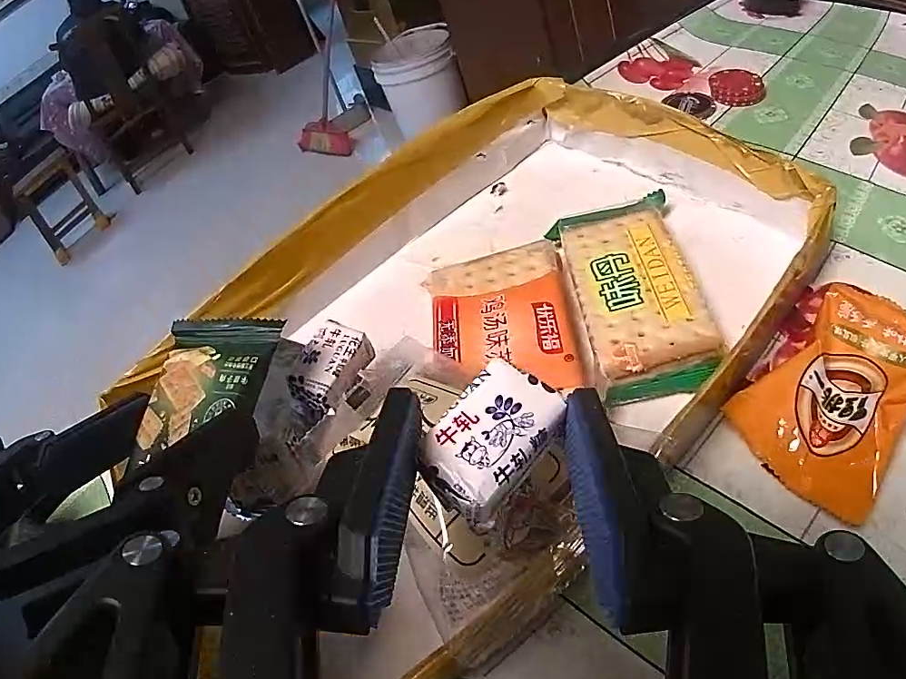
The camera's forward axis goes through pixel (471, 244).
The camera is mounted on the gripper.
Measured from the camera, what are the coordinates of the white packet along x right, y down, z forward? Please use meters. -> (0.002, 0.038, 0.111)
